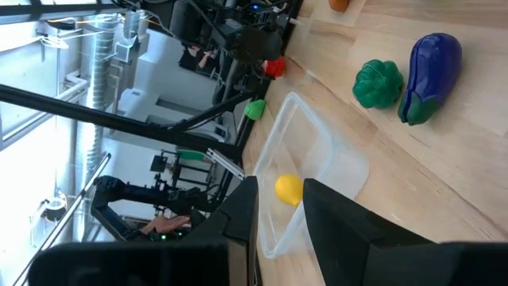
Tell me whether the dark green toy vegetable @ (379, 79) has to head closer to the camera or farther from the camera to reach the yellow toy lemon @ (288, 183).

farther

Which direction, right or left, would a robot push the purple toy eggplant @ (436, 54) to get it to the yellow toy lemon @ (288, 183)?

left

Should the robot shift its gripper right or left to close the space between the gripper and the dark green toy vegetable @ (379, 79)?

right

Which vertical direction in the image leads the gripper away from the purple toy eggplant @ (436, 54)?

down

